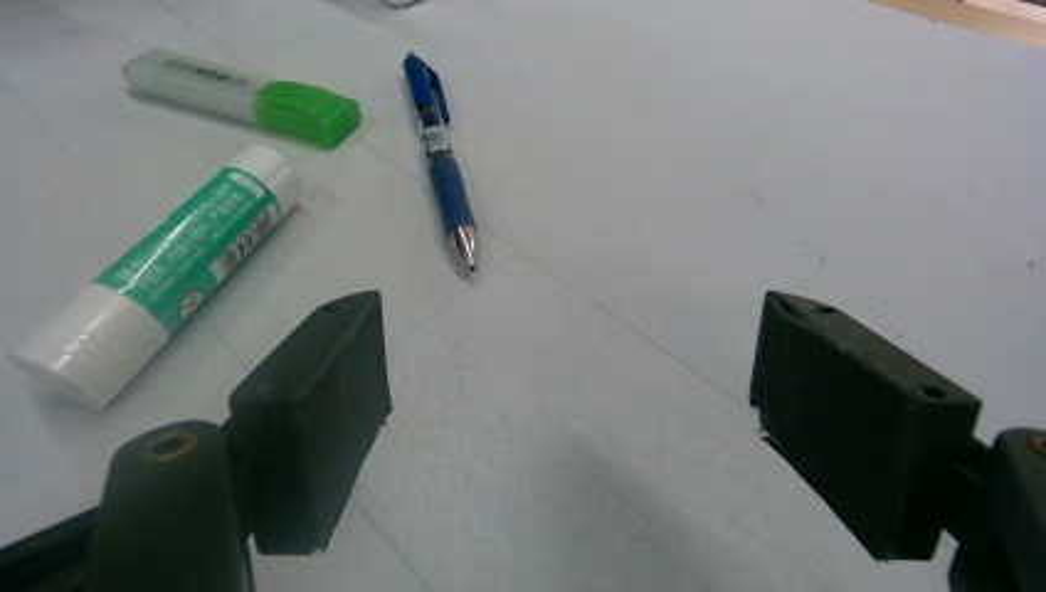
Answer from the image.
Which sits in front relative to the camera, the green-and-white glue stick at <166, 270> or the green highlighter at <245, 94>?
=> green-and-white glue stick
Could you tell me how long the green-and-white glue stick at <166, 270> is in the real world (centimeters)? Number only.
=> 10
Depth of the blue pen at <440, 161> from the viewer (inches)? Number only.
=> 8
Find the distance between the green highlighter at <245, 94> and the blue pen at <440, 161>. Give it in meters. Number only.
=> 0.10
